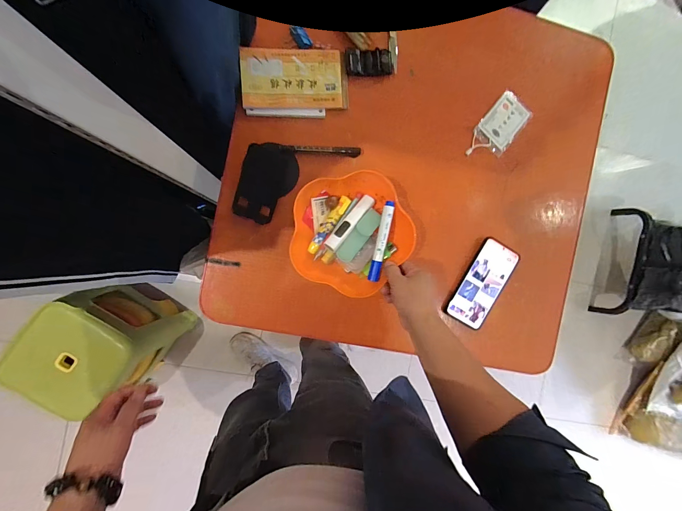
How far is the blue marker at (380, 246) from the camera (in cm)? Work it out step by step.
Opposite edges: (391, 201), (372, 282)
Actual size across the line of sight ≈ 13.2 cm
Size in the image = √((391 - 372)² + (282 - 201)²) = 83 px
Focal length ≈ 310 px
Depth = focal length × actual size / size in the image = 310 × 13.2 / 83 = 49.3 cm
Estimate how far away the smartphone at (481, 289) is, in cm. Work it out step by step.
Opposite edges: (505, 245), (459, 322)
Actual size across the line of sight ≈ 16.4 cm
Size in the image = √((505 - 459)² + (322 - 245)²) = 90 px
Depth = focal length × actual size / size in the image = 310 × 16.4 / 90 = 56.5 cm
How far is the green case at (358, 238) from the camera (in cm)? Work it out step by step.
Opposite edges: (377, 212), (340, 260)
Actual size across the line of sight ≈ 9.8 cm
Size in the image = √((377 - 340)² + (260 - 212)²) = 61 px
Depth = focal length × actual size / size in the image = 310 × 9.8 / 61 = 49.8 cm
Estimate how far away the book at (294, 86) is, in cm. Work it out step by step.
Opposite edges: (240, 82), (347, 84)
Actual size across the line of sight ≈ 17.7 cm
Size in the image = √((347 - 240)² + (84 - 82)²) = 107 px
Depth = focal length × actual size / size in the image = 310 × 17.7 / 107 = 51.3 cm
